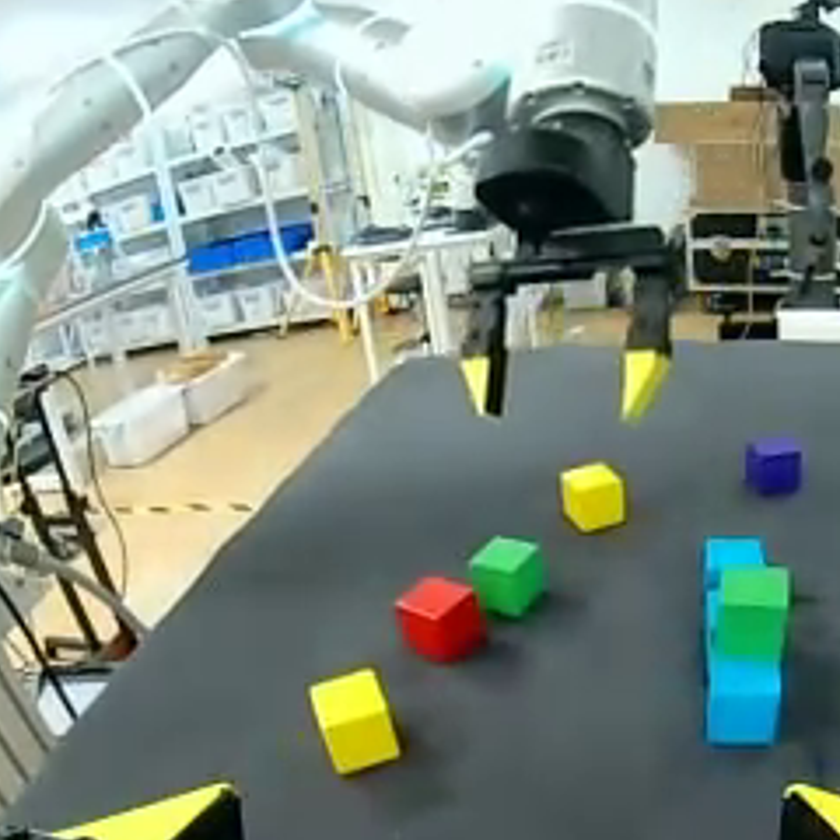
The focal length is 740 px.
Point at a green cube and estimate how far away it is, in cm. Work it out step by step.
Position in the image: (750, 596)
Opposite edges: (745, 659), (757, 569)
Apparent size = √((757 - 745)² + (659 - 569)²) = 91 px
Real size ≈ 3.9 cm
Distance = focal length · real size / apparent size = 740 · 3.9 / 91 = 31.7 cm
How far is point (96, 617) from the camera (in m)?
1.731
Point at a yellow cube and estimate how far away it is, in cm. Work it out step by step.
Position in the image: (348, 705)
Opposite edges: (339, 676), (369, 766)
Apparent size = √((369 - 339)² + (766 - 676)²) = 95 px
Real size ≈ 4.2 cm
Distance = focal length · real size / apparent size = 740 · 4.2 / 95 = 32.7 cm
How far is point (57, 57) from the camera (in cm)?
323.3
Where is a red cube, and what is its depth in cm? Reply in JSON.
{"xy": [439, 617], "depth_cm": 36.3}
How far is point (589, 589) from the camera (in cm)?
42.0
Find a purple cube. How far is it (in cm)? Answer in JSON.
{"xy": [775, 460], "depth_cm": 48.2}
